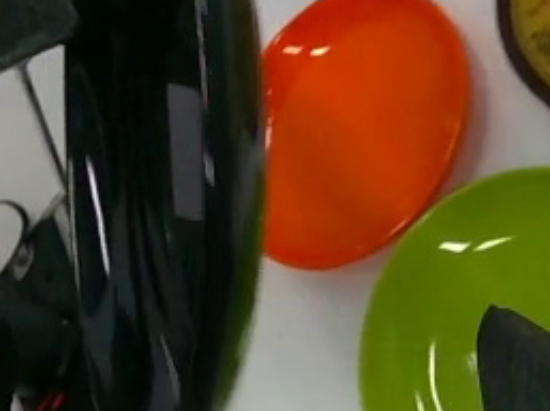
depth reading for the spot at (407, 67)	413 mm
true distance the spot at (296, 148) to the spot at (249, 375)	121 mm
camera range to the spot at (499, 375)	135 mm
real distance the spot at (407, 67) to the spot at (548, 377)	317 mm
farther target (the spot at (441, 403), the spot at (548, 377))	The spot at (441, 403)
